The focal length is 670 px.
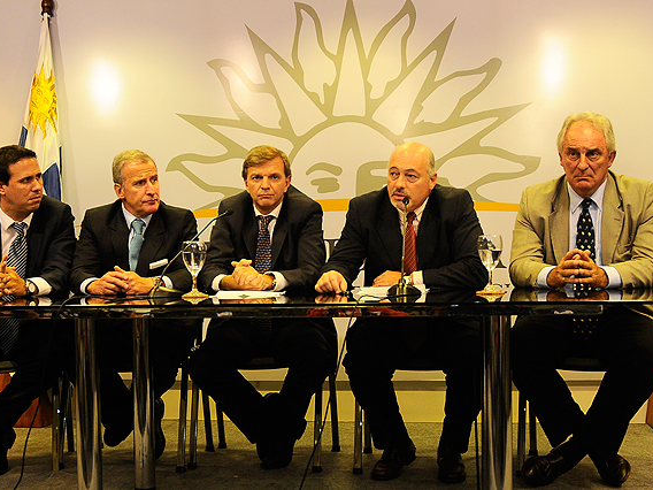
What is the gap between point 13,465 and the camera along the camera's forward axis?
2.99 metres

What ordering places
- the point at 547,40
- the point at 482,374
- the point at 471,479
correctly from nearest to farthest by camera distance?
the point at 482,374 < the point at 471,479 < the point at 547,40

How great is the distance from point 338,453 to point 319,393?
38cm

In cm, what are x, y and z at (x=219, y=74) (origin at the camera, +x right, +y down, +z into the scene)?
(-65, -104, 407)

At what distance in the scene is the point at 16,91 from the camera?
4.18 metres

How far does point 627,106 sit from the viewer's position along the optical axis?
12.6ft

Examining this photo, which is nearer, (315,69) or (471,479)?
(471,479)

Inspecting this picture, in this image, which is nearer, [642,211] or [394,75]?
[642,211]

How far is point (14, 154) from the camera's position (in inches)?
123

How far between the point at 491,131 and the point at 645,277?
1.54 meters

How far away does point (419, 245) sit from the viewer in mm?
3017

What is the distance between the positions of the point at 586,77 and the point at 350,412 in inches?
92.7

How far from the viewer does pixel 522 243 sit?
295 centimetres

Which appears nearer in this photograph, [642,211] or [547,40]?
[642,211]

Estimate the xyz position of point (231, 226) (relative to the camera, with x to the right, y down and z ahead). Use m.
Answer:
(-0.45, -0.09, 3.18)

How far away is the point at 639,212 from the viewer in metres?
2.84

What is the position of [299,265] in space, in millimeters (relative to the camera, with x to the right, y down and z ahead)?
(-124, 92, 3074)

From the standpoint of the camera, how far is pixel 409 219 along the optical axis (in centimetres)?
306

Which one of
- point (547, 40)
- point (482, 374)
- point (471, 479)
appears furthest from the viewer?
point (547, 40)

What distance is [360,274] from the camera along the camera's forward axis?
13.2 feet

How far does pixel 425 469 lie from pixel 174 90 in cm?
264

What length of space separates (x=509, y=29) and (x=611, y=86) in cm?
66

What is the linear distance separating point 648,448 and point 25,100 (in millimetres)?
3990
